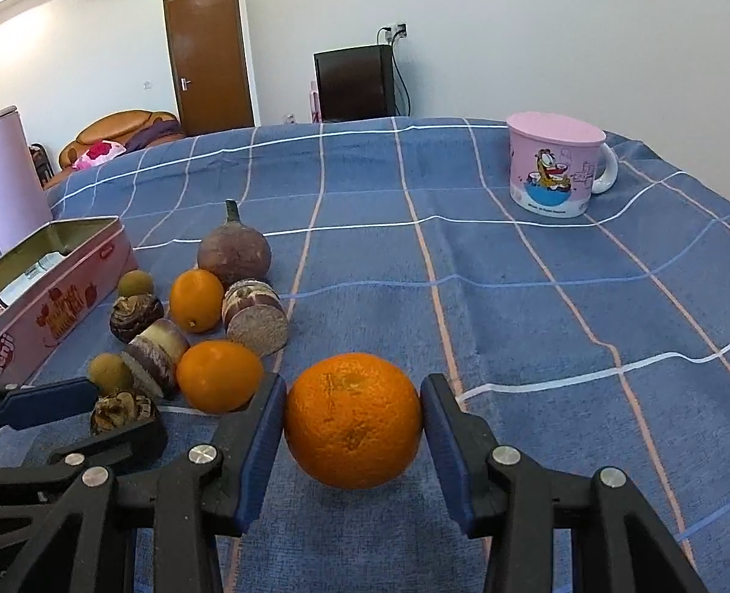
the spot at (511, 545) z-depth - 4.9 centimetres.
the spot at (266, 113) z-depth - 365.4 centimetres.
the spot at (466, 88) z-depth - 123.4 centimetres.
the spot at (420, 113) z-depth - 152.3 centimetres.
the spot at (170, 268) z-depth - 27.7 centimetres.
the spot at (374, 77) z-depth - 147.5 centimetres.
